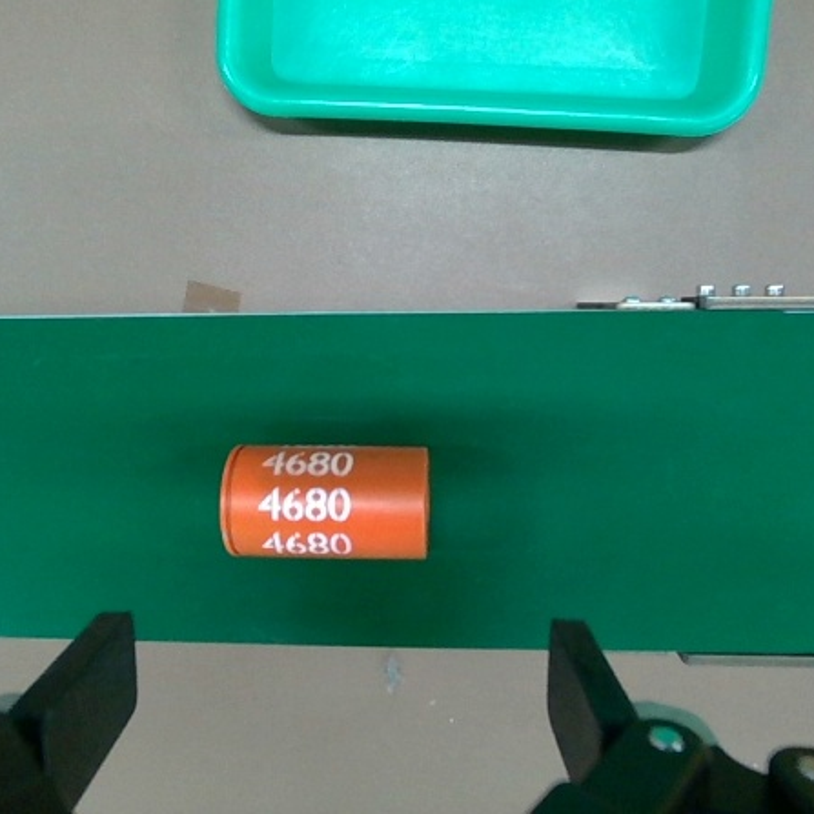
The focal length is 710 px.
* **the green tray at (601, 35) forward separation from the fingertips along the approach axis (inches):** 7.9
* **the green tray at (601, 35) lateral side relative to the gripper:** right
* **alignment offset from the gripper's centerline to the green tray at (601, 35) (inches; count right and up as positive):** (4.5, 8.1)
